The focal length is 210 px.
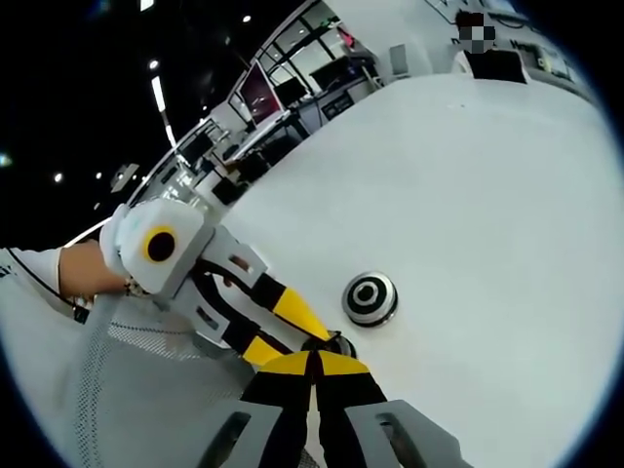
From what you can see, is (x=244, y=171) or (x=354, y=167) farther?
(x=244, y=171)

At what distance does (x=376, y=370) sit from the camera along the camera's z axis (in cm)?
12.3

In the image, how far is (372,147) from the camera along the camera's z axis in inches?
13.14

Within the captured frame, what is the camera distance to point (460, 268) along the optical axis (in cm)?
13.2

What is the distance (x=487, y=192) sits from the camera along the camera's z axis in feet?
0.495

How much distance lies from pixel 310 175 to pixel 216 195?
11.322 feet

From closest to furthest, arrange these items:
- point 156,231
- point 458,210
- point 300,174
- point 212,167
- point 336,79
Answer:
point 156,231, point 458,210, point 300,174, point 336,79, point 212,167

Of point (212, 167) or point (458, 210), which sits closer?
point (458, 210)

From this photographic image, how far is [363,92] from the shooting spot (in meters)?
1.744

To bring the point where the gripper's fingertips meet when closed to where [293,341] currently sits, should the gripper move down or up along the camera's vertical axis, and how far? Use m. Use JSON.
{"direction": "down", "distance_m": 0.023}

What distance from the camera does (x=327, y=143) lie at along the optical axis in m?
0.477

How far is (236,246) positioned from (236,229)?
0.962ft

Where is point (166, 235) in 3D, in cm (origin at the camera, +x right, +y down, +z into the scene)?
(-10.3, -1.0, 11.6)

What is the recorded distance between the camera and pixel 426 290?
14.0cm

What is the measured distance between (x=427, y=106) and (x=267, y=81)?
0.498 meters

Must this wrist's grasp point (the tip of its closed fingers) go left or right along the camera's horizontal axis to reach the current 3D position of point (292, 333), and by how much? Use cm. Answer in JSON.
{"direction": "left", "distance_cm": 2.4}

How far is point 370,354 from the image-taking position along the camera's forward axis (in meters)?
0.134

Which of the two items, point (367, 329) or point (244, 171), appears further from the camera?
point (244, 171)

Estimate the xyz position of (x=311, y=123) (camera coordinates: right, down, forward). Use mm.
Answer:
(-24, -1263, 1787)

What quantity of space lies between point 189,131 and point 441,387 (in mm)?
5889

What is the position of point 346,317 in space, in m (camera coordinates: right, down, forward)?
(0.027, 0.057, 0.165)

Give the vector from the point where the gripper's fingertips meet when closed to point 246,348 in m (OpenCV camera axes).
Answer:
(-0.052, 0.009, 0.003)

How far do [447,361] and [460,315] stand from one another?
1.33 inches

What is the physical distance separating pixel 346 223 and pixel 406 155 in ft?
0.498

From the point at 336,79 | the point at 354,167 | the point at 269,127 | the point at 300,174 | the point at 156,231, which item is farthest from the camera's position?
the point at 336,79

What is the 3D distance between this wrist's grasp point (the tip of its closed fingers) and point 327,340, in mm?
12

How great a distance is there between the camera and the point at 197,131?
13.058 ft
